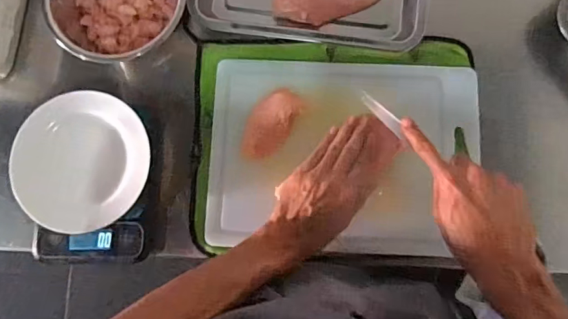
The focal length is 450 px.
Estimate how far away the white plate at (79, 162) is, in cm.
55.1
